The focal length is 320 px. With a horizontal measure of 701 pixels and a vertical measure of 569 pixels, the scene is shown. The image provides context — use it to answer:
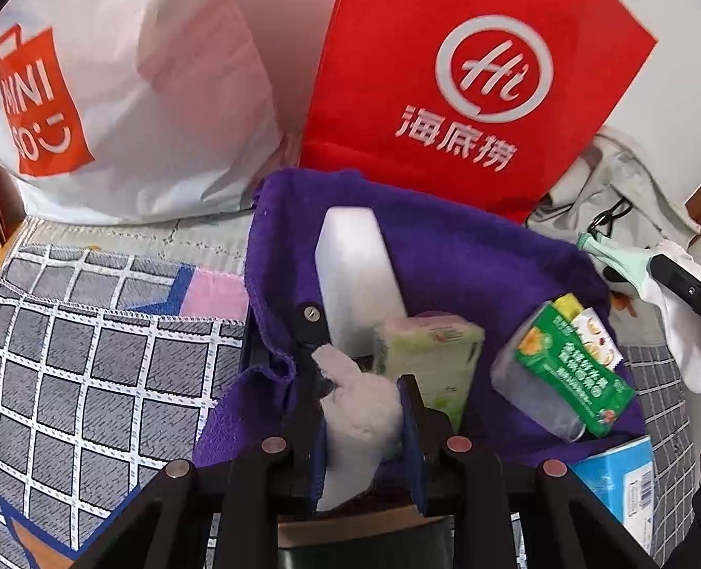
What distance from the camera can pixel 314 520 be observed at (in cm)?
9.5

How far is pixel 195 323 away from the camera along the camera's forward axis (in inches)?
7.09

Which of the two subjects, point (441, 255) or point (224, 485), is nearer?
point (224, 485)

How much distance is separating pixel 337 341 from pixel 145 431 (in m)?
0.13

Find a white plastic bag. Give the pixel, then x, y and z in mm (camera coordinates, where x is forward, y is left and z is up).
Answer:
[126, 99], at (101, 103, 87)

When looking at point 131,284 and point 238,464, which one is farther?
point 131,284

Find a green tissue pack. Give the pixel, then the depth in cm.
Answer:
(432, 358), 14.1 cm

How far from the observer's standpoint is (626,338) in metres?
0.30

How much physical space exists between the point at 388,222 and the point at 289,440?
20.0cm

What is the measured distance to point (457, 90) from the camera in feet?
0.59

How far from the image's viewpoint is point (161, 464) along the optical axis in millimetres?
130

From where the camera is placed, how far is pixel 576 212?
27.6 centimetres

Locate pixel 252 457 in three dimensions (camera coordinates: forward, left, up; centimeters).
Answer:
(7.1, 2.6, -4.5)

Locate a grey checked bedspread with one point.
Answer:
(84, 358)

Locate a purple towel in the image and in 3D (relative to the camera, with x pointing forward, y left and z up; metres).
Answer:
[453,255], at (0.266, -0.089, 0.026)

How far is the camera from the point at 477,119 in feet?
0.65

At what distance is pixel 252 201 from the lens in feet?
0.77

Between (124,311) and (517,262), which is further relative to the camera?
(517,262)

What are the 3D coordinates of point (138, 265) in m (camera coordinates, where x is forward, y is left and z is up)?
(0.186, 0.147, 0.015)

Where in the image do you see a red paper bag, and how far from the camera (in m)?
[473, 73], 0.167 m

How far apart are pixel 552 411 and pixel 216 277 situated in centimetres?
27.0

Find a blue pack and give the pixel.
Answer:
(624, 478)
